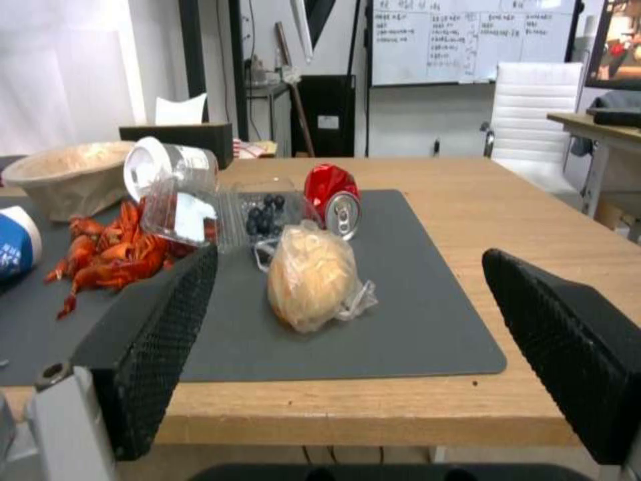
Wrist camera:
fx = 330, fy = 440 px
How far is the point at (x=338, y=25) from me, looking through this camera (metres)? Roughly is fine. Number only. -> 2.5
Depth of the point at (x=541, y=40) from the viewer (metres)? Roughly is fine. Number only. -> 2.4
Tell me if the point at (x=285, y=422) is beyond 0.3 m from the camera. -> no
depth of the point at (x=387, y=49)
Report lengths in metres. Roughly is fine. Number only. -> 2.4
Distance of the point at (x=615, y=35) from the lens (metres)? Roughly is fine. Number only. -> 1.0
I want to know how far the point at (x=557, y=96) is from the camera. Report lengths in metres. Roughly is fine. Number only. -> 1.9
Is the separation between the point at (x=258, y=162) and the camera under 2 m? -> yes
